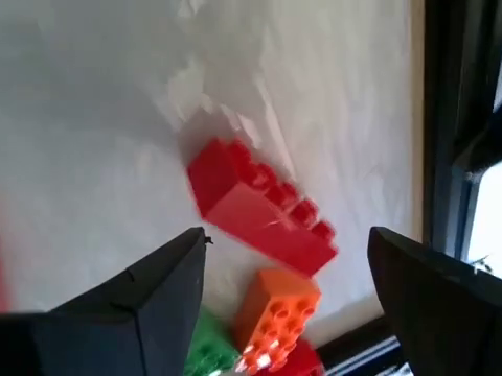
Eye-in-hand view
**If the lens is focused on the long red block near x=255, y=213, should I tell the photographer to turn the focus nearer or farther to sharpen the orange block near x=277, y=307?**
farther

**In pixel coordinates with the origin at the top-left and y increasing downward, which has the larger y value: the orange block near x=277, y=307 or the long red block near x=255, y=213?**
the orange block

